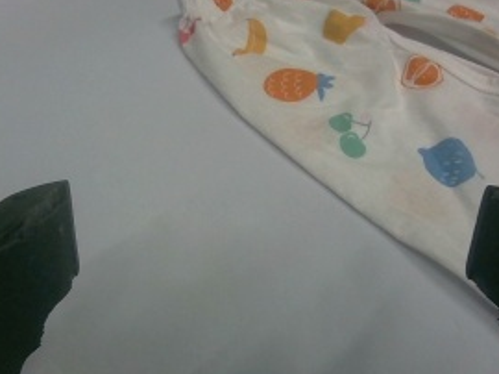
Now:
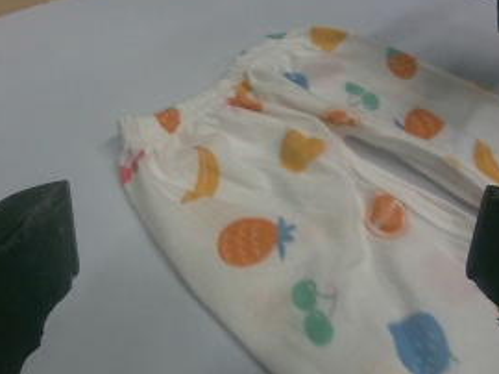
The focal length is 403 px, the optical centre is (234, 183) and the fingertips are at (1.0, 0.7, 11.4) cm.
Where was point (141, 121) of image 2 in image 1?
out of view
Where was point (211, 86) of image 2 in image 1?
out of view
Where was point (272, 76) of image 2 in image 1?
out of view
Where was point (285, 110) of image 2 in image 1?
out of view
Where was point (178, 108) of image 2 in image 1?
out of view
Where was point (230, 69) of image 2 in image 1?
out of view
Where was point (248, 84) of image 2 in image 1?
out of view
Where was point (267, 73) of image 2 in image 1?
out of view
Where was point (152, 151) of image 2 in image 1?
[207, 22]
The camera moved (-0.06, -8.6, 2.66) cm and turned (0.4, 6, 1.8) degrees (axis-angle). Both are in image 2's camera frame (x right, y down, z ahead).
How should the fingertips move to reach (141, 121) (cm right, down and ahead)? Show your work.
Same point in image 1: out of view, so can't triangulate
Estimated depth ≈ 24.7 cm
Right of the camera = (x - centre x) * depth / focal length = (141 - 234) * 24.7 / 403 = -5.7 cm
Down from the camera = (y - centre y) * depth / focal length = (121 - 183) * 24.7 / 403 = -3.8 cm
Offset = (right, down, depth) - fingertips = (-5.7, -3.8, 24.7) - (1.0, 0.7, 11.4) = (-6.7, -4.5, 13.3) cm
Is that point where the fingertips would close? no
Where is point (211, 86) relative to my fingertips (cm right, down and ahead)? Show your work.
Same point in image 1: out of view, so can't triangulate
Estimated depth ≈ 28.6 cm
Right of the camera = (x - centre x) * depth / focal length = (211 - 234) * 28.6 / 403 = -1.6 cm
Down from the camera = (y - centre y) * depth / focal length = (86 - 183) * 28.6 / 403 = -6.9 cm
Offset = (right, down, depth) - fingertips = (-1.6, -6.9, 28.6) - (1.0, 0.7, 11.4) = (-2.6, -7.6, 17.2) cm
Is that point where the fingertips would close? no
